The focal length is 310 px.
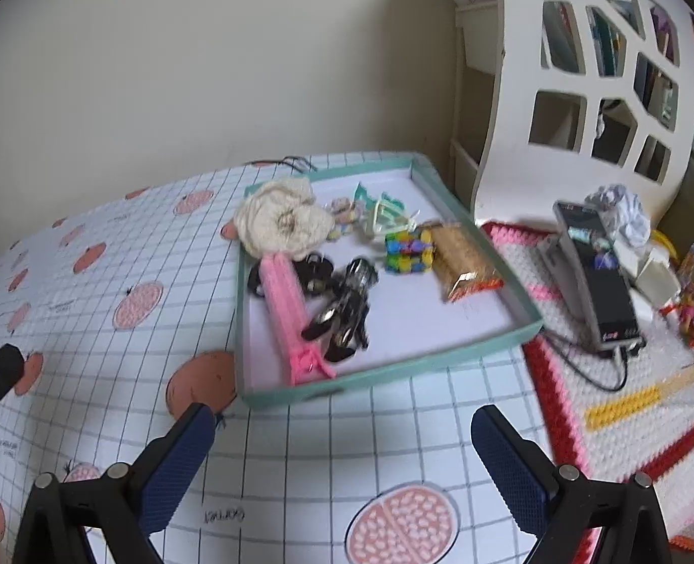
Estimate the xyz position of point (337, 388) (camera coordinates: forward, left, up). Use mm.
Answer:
(191, 6, -68)

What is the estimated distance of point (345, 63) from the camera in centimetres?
45.1

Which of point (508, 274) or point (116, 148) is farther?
point (116, 148)

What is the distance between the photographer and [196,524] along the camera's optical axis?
0.14 metres

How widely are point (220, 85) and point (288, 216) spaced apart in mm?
415

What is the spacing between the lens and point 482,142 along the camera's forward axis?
1.734 feet

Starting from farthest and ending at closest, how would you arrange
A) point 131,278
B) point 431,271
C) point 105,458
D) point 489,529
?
point 131,278
point 431,271
point 105,458
point 489,529

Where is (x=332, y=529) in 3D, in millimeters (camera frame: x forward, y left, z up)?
(140, 8, -145)

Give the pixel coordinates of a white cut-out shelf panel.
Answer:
(587, 76)

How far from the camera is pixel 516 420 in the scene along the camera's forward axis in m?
0.18

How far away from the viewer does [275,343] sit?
0.24 metres

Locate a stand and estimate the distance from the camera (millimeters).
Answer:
(597, 282), 226 millimeters

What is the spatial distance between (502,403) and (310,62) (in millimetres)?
571

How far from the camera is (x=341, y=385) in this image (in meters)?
0.19

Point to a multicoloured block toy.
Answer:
[408, 250]

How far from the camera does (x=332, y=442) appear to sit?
0.18m

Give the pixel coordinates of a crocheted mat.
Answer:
(637, 388)

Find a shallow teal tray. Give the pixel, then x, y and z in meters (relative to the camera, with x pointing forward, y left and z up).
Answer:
(388, 370), at (0.189, -0.027, -0.056)

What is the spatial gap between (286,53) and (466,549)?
26.32 inches

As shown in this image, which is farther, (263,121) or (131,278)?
(263,121)

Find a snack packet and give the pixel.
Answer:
(466, 262)

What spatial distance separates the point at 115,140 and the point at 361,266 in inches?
25.67

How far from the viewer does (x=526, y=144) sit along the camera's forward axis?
269mm
